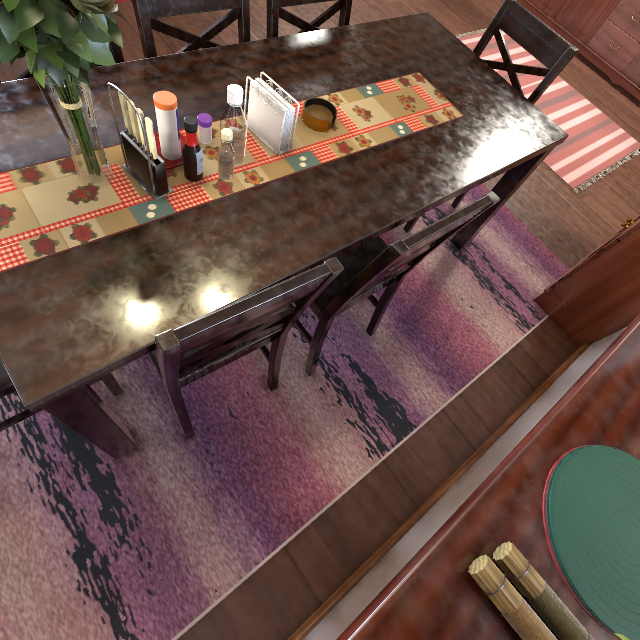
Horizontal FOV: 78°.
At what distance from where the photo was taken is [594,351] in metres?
1.906

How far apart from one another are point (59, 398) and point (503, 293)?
6.884ft

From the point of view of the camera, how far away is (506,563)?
0.640m

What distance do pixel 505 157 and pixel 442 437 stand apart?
1154mm

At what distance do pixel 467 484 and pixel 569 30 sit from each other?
14.769 ft

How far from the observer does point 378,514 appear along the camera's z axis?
151.7cm

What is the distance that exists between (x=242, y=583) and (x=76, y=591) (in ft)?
1.643

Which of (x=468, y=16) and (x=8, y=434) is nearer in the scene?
(x=8, y=434)

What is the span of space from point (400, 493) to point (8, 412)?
4.820 feet

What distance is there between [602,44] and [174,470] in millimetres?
4926

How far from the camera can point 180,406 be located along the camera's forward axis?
48.55 inches

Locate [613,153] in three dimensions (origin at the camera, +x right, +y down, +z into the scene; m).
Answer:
(2.350, -1.333, 3.167)

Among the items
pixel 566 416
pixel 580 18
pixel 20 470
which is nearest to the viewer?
pixel 566 416

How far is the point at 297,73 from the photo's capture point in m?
1.410

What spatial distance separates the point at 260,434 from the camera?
154.7 centimetres

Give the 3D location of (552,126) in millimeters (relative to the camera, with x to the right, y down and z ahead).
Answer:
(970, -807, 1650)

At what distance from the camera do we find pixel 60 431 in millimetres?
1396

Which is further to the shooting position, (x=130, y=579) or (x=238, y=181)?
(x=130, y=579)

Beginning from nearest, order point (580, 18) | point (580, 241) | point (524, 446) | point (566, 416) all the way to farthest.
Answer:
point (524, 446) → point (566, 416) → point (580, 241) → point (580, 18)

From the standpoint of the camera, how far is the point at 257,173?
3.743 ft

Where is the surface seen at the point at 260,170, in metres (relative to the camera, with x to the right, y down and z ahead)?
(-0.173, -0.434, 1.149)

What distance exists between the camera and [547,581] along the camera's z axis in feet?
2.211

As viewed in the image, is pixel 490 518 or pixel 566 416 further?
pixel 566 416
